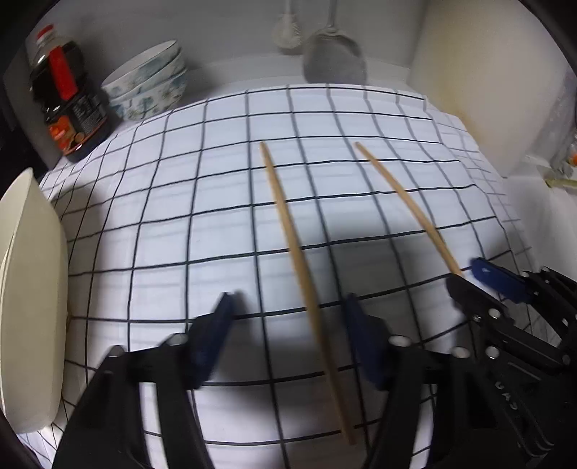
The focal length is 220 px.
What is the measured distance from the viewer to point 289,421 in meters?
0.091

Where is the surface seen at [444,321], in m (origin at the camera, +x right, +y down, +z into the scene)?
(0.106, 0.054, 0.116)

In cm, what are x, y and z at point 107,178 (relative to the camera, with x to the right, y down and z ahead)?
(-20.3, -7.1, 17.9)

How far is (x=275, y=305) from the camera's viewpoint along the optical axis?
12.5 centimetres

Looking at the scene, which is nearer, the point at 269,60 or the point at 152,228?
the point at 152,228

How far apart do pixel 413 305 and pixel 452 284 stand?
0.034m

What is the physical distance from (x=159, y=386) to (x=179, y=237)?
115 millimetres

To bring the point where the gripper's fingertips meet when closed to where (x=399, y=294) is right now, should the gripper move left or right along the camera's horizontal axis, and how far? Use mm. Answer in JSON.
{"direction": "right", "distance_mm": 72}

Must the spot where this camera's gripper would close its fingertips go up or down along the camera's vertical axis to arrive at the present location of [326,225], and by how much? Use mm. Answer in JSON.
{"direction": "up", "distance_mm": 46}

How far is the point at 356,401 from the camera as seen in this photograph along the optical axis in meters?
0.096

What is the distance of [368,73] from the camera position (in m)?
0.303

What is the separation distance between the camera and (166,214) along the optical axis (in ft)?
0.511

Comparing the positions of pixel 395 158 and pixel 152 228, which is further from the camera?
pixel 395 158

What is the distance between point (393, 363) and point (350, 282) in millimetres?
69

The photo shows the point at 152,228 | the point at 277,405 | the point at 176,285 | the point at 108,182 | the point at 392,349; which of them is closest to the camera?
the point at 392,349

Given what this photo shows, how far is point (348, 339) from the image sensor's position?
0.377 ft

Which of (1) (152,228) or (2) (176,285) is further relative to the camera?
(1) (152,228)

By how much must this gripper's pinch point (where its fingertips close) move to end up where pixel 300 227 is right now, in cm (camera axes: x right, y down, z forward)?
(0.8, -4.5, 1.9)

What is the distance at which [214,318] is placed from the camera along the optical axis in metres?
0.090

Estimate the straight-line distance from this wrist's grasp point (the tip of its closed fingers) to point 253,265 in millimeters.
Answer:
30

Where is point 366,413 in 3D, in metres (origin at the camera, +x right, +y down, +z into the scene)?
(0.044, 0.098, 0.092)

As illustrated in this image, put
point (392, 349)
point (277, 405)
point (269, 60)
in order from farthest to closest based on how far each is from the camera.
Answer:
point (269, 60) > point (277, 405) > point (392, 349)

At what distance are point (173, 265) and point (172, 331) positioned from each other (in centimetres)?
4.5

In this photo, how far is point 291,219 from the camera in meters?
0.152

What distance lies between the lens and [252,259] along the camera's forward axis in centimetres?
13.9

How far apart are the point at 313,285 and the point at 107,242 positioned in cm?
17.2

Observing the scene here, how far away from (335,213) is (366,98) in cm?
17.7
